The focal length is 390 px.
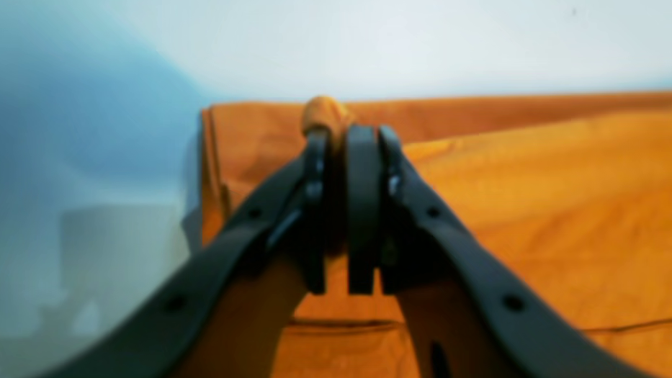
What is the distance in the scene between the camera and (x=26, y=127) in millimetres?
171

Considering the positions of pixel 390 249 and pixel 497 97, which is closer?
pixel 390 249

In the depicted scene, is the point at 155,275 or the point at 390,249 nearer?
the point at 390,249

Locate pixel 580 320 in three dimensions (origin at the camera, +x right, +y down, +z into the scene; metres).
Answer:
(0.142, 0.076, 0.224)

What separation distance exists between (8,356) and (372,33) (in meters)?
0.228

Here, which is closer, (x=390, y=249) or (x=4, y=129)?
(x=390, y=249)

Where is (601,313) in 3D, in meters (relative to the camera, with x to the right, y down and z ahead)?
(0.154, 0.072, 0.223)

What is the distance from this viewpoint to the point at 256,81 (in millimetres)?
177

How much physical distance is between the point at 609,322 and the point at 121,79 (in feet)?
0.945

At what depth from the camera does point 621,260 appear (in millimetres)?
213

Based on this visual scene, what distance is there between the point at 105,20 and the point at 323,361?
190 mm

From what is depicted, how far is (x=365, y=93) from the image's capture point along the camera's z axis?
0.602ft

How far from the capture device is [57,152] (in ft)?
0.572

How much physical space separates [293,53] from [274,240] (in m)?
0.119

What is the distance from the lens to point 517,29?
18.5 centimetres

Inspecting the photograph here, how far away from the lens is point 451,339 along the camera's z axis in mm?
73

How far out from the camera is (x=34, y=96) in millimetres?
169

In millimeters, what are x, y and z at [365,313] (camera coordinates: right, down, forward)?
(16, 65, 206)

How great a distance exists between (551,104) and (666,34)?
3.07 inches

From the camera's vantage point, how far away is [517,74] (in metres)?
0.189

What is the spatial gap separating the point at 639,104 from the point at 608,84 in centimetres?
1.8
